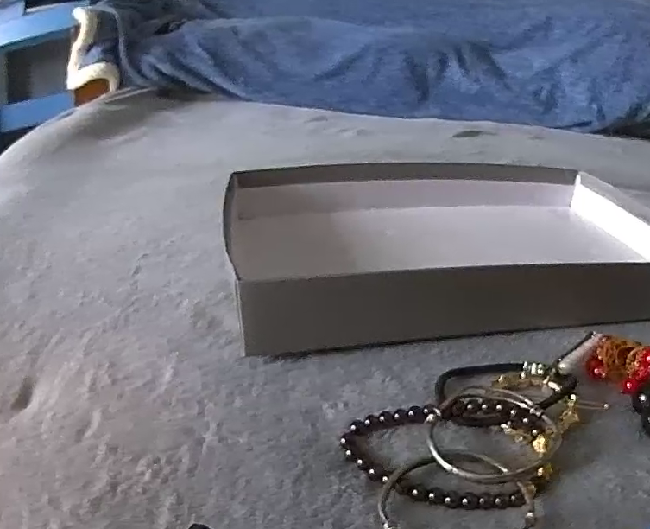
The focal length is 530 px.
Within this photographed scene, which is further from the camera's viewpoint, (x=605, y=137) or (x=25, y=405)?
(x=605, y=137)

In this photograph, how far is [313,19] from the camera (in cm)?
109.7

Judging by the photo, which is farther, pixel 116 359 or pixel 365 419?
pixel 116 359

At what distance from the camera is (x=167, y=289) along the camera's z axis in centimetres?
29.7

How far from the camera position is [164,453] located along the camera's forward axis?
0.589 ft

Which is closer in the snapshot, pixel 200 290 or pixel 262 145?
pixel 200 290

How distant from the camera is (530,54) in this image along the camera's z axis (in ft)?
3.43

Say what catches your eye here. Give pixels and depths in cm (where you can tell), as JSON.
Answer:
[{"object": "small dark bead strand", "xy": [369, 444]}, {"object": "blue blanket", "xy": [420, 51], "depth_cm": 102.8}, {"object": "shallow grey box", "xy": [481, 302], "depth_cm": 23.5}]

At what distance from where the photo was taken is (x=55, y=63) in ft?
5.68

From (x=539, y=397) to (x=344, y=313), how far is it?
89mm

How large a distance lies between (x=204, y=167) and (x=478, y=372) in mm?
414

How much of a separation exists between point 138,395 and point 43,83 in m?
2.00

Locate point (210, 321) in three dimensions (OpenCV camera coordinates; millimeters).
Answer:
(-58, 27, 265)

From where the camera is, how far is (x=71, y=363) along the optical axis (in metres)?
0.23

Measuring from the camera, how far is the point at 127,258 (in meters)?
0.34

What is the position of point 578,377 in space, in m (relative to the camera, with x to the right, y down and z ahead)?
(0.112, 0.048, 0.212)

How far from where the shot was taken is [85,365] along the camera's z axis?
23.4 cm

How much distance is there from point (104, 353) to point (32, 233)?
0.20 metres
